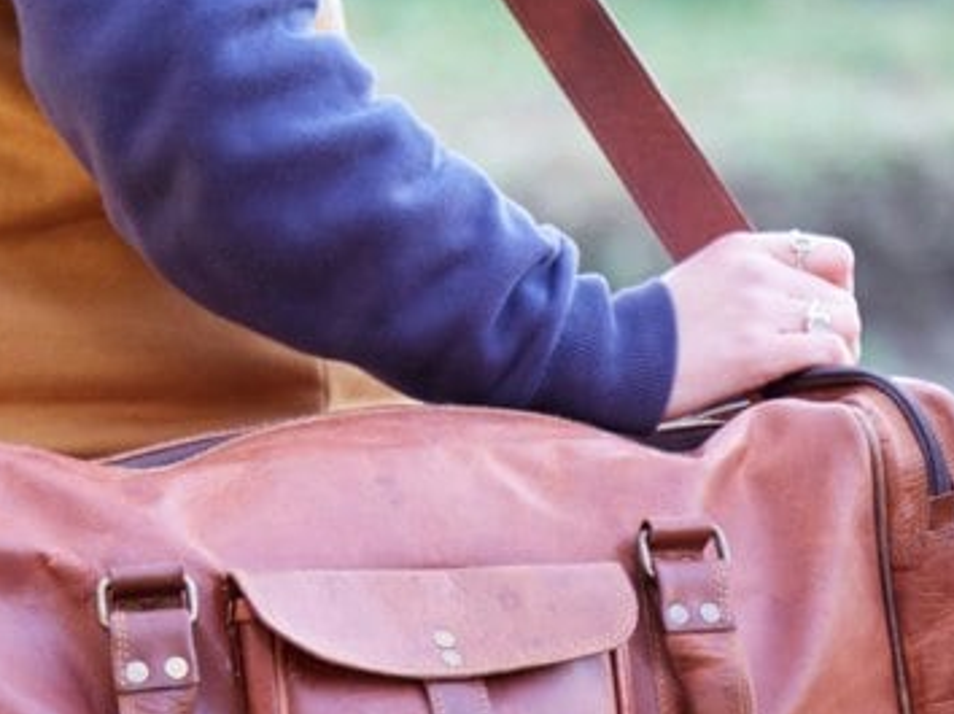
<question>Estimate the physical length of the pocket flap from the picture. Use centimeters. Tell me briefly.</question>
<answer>14 centimetres end to end.</answer>
